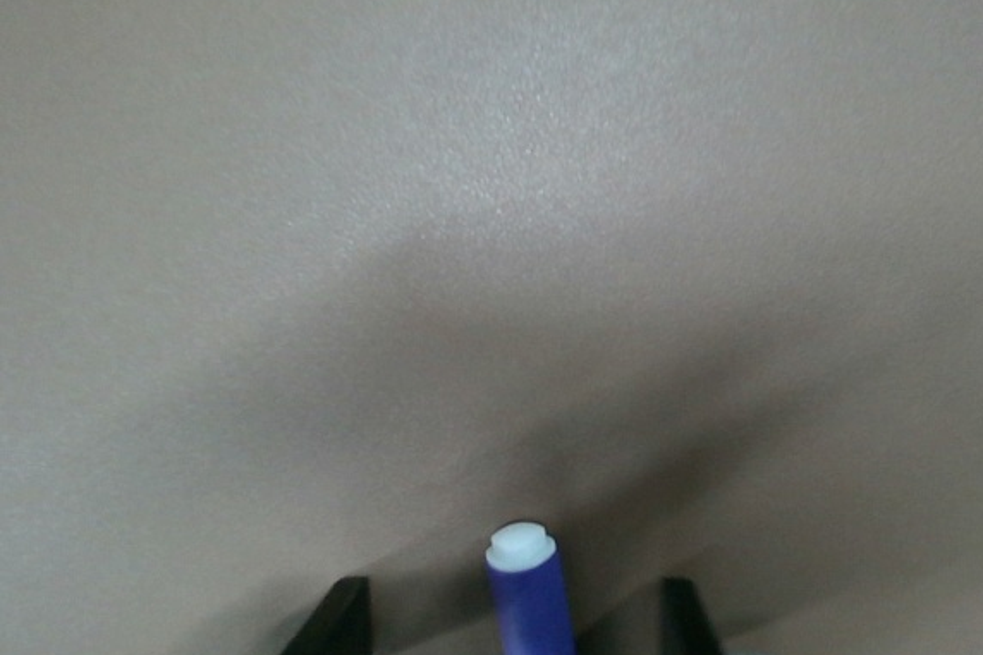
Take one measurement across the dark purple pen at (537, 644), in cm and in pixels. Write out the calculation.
Real span ~ 1.5 cm
Opposite edges: (503, 650), (574, 638)
Span in pixels = sqrt((574 - 503)**2 + (650 - 638)**2) = 72 px
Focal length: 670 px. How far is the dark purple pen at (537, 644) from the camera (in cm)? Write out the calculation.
Distance from the camera = focal length * real span / span in pixels = 670 * 1.5 / 72 = 14.0 cm
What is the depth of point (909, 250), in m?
0.139
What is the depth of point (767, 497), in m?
0.146
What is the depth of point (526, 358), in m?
0.141
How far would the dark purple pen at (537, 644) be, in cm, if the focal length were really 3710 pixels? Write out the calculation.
Distance from the camera = focal length * real span / span in pixels = 3710 * 1.5 / 72 = 77.3 cm
